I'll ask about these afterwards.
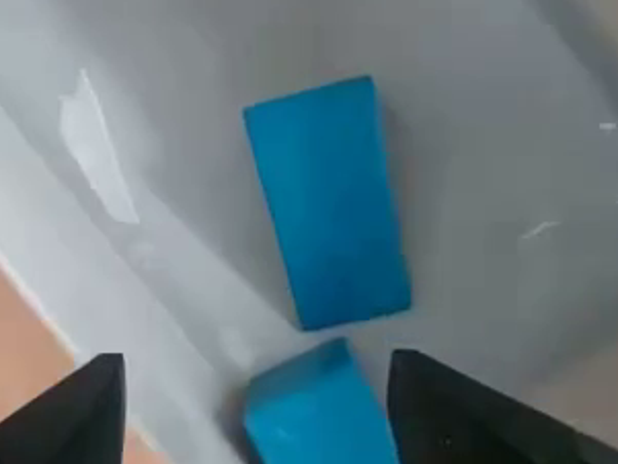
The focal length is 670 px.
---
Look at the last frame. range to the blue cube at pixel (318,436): 15.5 centimeters
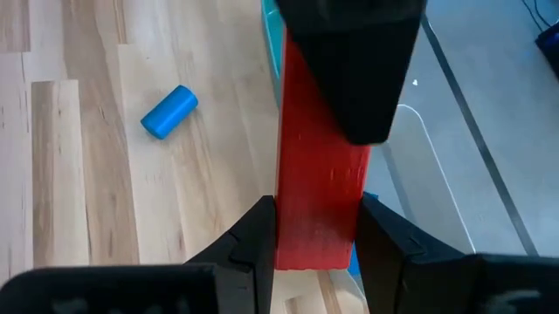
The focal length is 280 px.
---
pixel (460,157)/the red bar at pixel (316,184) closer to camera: the red bar at pixel (316,184)
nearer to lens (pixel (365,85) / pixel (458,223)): pixel (365,85)
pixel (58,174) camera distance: 28.6 centimeters
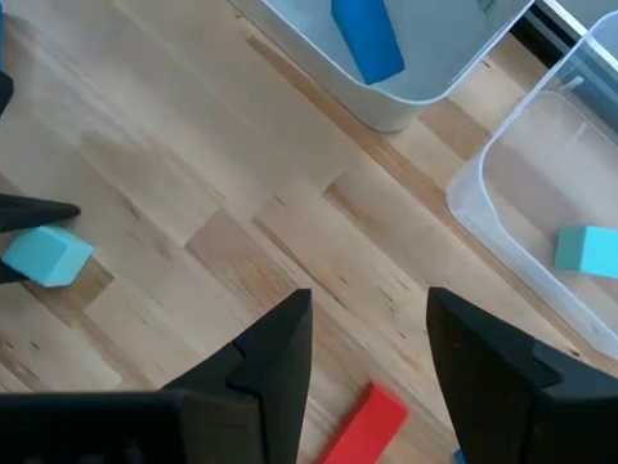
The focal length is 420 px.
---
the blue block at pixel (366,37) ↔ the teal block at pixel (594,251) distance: 20.8 centimeters
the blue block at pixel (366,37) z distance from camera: 28.6 centimeters
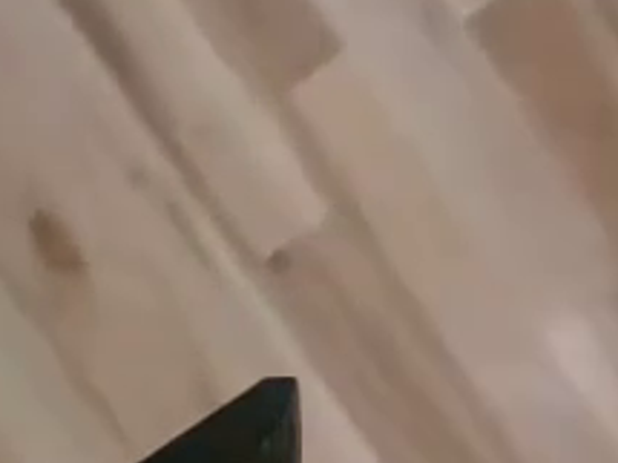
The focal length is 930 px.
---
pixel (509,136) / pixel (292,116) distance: 8.8 centimeters
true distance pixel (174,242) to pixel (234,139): 5.1 centimeters
